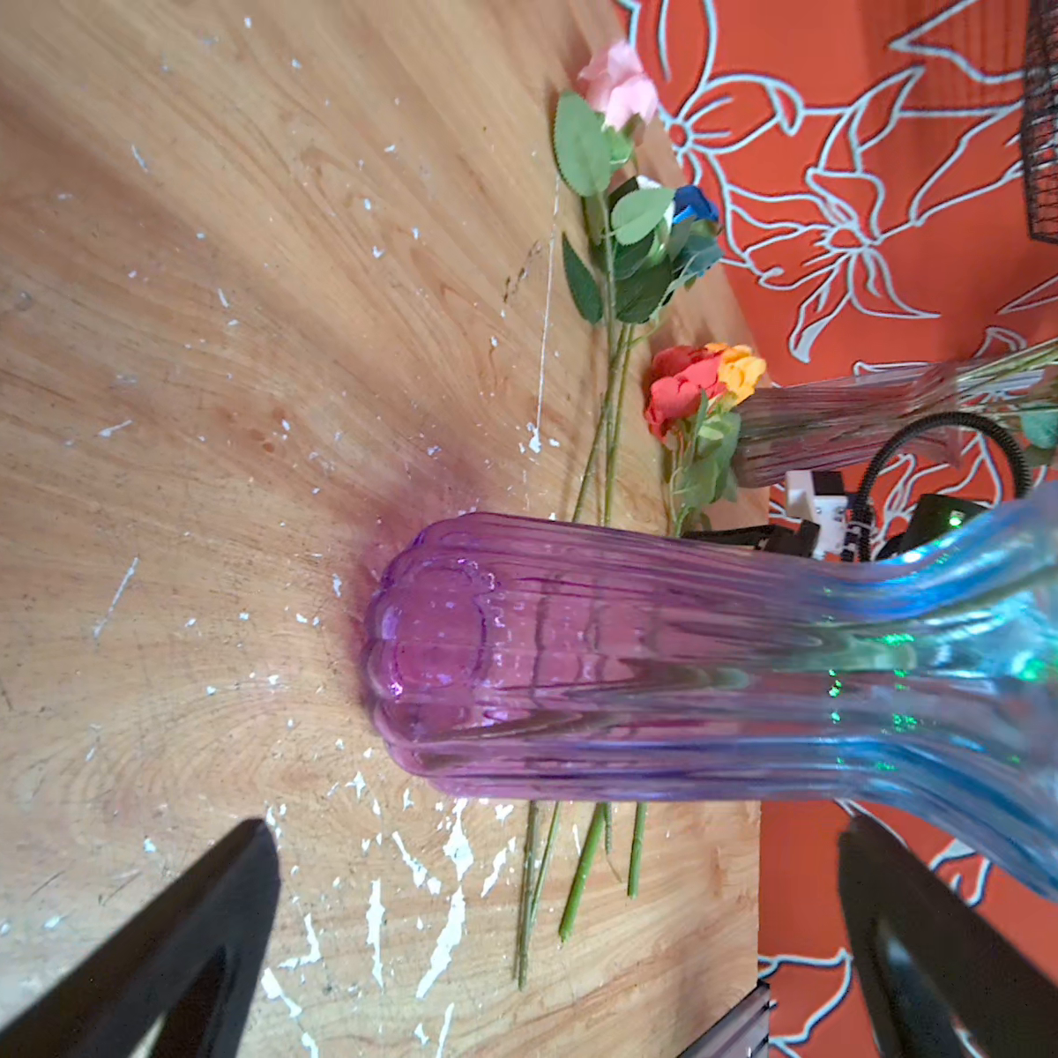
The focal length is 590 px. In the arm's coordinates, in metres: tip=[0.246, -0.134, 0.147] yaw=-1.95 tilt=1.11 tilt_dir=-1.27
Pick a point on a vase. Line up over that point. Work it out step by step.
Vase: at (583, 663)
Where the gripper would land: (548, 852)
Gap right in the image ≈ 0.082 m
Gap up in the image ≈ 0.018 m
Image right, in the arm's axes = (cos(yaw), sin(yaw)) = (cos(-1.95), sin(-1.95)) = (-0.370, -0.929)
Image up, in the arm's axes = (-sin(yaw), cos(yaw)) = (0.929, -0.370)
Move = gap right × image right + gap up × image up = 0.082 × (-0.370, -0.929) + 0.018 × (0.929, -0.370) = (-0.014, -0.083) m
Target = tip + move = (0.246, -0.134) + (-0.014, -0.083) = (0.232, -0.217) m
Distance to move = √((-0.014)² + (-0.083)²) = 0.084 m
Lined up already (within 0.02 m)? 0.084 ≥ 0.02, so no
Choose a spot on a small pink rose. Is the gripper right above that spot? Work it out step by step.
Small pink rose: at (619, 93)
Where the gripper would land: (548, 852)
Gap right in the image ≈ 0.227 m
Gap up in the image ≈ 0.333 m
Image right, in the arm's axes = (cos(yaw), sin(yaw)) = (cos(-1.95), sin(-1.95)) = (-0.370, -0.929)
Image up, in the arm's axes = (-sin(yaw), cos(yaw)) = (0.929, -0.370)
Move = gap right × image right + gap up × image up = 0.227 × (-0.370, -0.929) + 0.333 × (0.929, -0.370) = (0.225, -0.334) m
Target = tip + move = (0.246, -0.134) + (0.225, -0.334) = (0.471, -0.468) m
Distance to move = √(0.225² + (-0.334)²) = 0.403 m
Lined up (within 0.02 m)? 0.403 ≥ 0.02, so no
